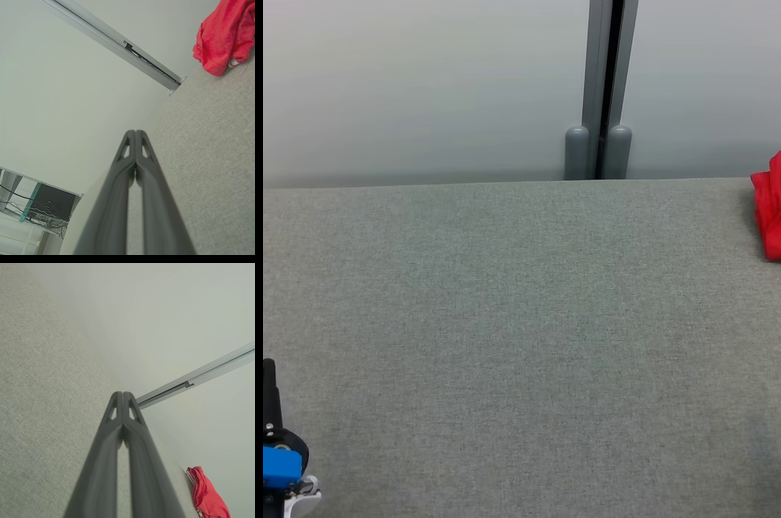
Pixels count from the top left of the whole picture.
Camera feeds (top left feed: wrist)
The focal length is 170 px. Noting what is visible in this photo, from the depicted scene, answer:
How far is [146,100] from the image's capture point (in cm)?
74.6

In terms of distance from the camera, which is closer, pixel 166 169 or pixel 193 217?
pixel 193 217

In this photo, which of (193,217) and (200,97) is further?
(200,97)

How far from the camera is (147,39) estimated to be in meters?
0.596

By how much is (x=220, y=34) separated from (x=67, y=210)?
242.2cm

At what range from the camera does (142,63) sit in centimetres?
65.5

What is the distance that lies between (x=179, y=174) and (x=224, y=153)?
0.072 metres

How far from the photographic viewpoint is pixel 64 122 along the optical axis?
854 mm

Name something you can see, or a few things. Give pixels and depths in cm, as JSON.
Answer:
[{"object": "dark box", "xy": [51, 203], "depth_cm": 211.0}]

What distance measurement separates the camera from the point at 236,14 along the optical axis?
0.205m

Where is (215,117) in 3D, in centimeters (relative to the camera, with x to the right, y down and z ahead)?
(12.1, -1.4, 23.2)

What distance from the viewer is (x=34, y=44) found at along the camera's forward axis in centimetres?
63.8

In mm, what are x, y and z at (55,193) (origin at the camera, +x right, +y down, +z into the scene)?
(-906, 822, 2215)

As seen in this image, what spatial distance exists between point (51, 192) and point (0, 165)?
122.3 centimetres

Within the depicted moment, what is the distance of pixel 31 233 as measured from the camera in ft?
8.703

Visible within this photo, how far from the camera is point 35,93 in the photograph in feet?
2.517

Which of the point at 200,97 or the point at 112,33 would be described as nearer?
the point at 200,97

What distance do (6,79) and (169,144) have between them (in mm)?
759
